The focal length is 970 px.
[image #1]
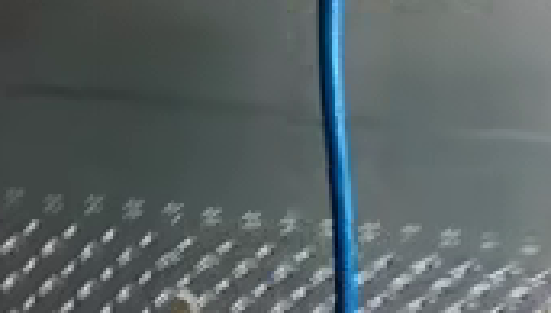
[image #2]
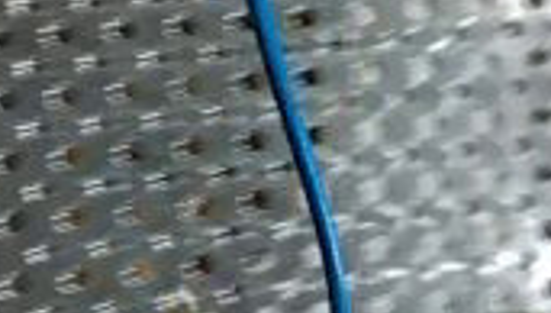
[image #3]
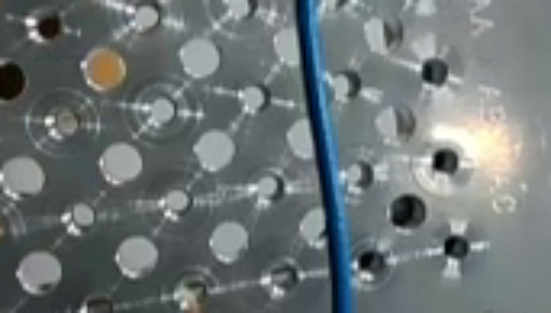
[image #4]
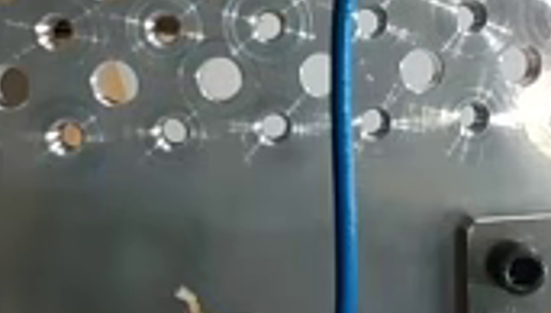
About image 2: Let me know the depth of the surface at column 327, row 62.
Somewhere near 0.328 m.

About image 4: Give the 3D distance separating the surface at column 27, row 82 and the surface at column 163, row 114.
It's about 0.026 m.

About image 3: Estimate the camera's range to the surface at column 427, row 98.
The surface at column 427, row 98 sits about 0.214 m away.

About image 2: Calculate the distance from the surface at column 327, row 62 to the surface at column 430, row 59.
It comes to 0.035 m.

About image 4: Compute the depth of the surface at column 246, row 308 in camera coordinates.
Maybe 0.196 m.

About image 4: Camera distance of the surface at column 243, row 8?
0.191 m or so.

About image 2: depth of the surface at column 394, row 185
It's 0.326 m away.

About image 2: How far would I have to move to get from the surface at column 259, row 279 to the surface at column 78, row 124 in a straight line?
My estimate is 0.078 m.

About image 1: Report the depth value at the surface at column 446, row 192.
0.471 m, roughly.

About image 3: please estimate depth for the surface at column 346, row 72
About 0.213 m.

